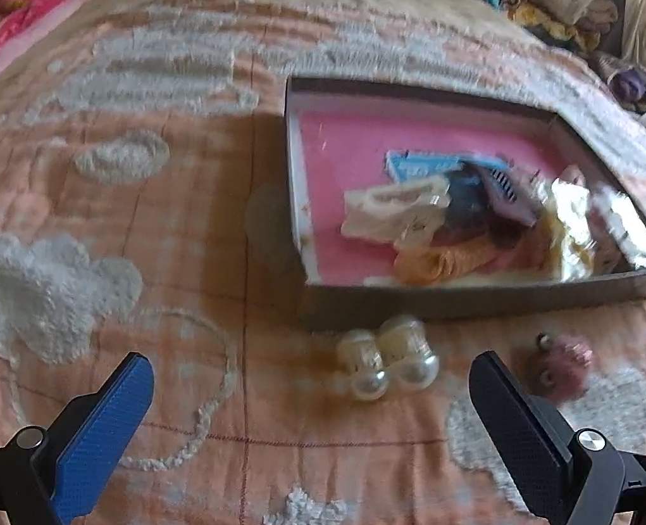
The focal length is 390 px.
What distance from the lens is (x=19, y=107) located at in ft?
1.036

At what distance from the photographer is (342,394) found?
180 millimetres

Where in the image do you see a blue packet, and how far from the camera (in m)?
(414, 164), 0.299 m

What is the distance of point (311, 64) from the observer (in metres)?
0.403

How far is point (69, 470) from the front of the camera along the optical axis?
5.7 centimetres

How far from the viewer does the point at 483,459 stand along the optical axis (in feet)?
0.542

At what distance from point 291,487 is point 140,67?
440mm

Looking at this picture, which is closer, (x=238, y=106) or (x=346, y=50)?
(x=238, y=106)

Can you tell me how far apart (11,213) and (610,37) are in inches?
83.61

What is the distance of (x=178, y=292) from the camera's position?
0.660 ft

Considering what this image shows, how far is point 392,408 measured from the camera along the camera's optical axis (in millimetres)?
178

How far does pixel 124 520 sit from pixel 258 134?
28.2 centimetres

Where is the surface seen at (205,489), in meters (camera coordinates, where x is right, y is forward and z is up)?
(-0.050, 0.143, -0.099)

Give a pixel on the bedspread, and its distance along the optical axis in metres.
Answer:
(183, 481), 0.143 metres

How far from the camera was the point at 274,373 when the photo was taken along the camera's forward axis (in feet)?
0.593

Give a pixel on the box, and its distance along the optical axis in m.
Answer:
(487, 301), 0.192 m

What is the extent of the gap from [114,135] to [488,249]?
30.3cm

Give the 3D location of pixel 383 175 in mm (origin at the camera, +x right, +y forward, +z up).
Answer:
(46, 287, 65)

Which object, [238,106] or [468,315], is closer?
[468,315]

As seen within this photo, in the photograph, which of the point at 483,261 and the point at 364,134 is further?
the point at 364,134
